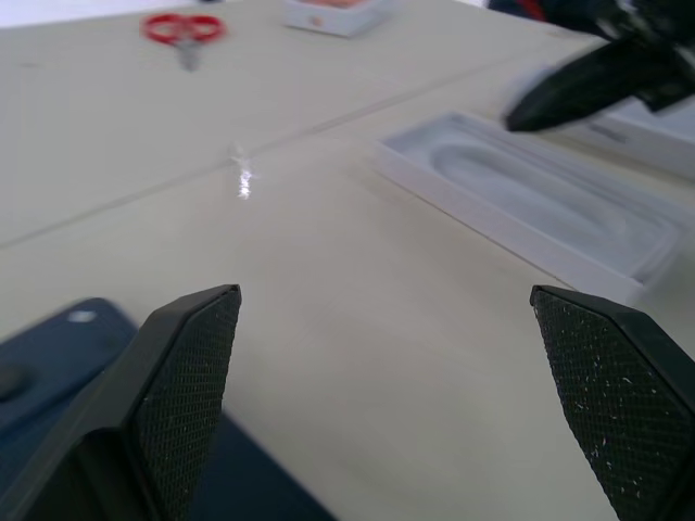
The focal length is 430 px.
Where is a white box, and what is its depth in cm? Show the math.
Position in the image: (599, 233)
Edges: (390, 138), (668, 266)
Size in the image = √((668 − 390)² + (266 − 138)²) = 306 px
Physical size ≈ 18.6 cm
Depth = focal length × physical size / size in the image = 430 × 18.6 / 306 = 26.1 cm
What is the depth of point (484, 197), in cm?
27.0
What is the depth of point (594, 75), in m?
0.229
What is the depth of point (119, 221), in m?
0.236
